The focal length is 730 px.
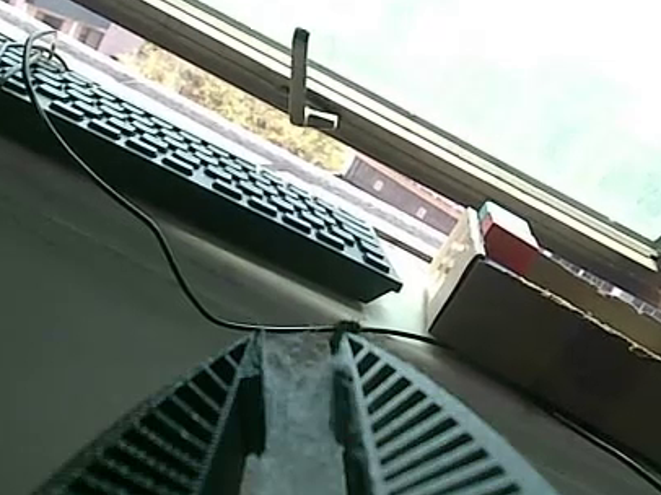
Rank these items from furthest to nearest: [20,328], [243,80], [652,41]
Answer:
[243,80] → [652,41] → [20,328]

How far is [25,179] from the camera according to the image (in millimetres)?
362

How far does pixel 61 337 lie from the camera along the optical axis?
0.41m

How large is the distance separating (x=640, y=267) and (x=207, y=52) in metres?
0.50

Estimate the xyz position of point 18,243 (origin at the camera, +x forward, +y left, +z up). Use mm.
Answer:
(387, 167, 2)

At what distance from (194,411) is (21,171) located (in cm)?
28.8

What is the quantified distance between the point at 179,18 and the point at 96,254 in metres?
0.40

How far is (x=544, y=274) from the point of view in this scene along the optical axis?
18.84 inches

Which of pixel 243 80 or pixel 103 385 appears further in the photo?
pixel 243 80

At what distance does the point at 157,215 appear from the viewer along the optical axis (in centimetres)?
36.4

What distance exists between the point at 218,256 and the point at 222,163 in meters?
0.08

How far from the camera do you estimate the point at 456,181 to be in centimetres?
76.8

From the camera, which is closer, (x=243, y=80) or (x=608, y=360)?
(x=608, y=360)

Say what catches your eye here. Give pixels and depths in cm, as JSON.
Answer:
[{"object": "cardboard box", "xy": [596, 354], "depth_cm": 37.7}, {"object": "keyboard", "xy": [191, 147], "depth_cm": 42.0}]

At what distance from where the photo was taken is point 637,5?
25.80 inches

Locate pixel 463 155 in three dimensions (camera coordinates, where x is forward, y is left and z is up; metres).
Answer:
(0.772, -0.138, 0.096)

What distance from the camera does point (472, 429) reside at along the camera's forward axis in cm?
10.1

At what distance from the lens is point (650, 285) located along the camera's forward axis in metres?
0.79
